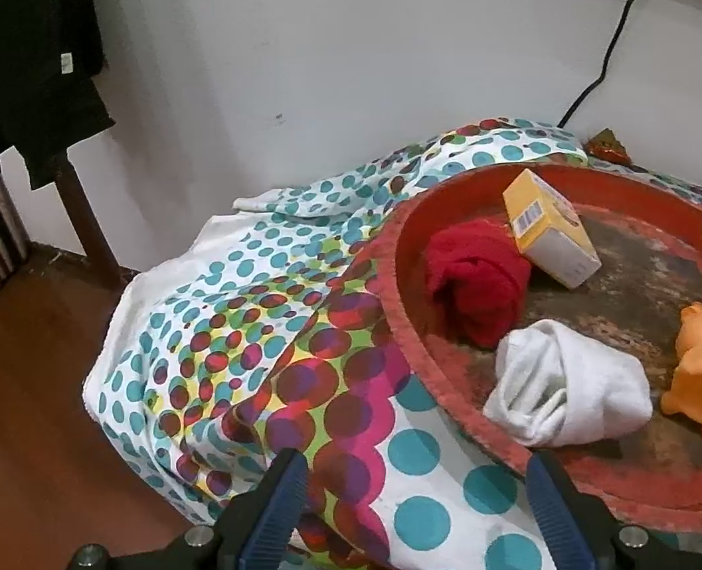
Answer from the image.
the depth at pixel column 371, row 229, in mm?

Somewhere near 481 millimetres.

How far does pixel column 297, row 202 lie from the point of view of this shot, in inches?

Pixel column 297, row 202 sits about 24.7 inches away.

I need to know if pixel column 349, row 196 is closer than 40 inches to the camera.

yep

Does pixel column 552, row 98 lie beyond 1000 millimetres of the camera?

nope

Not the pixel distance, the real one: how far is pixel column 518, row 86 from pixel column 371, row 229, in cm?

Around 26.7 centimetres.

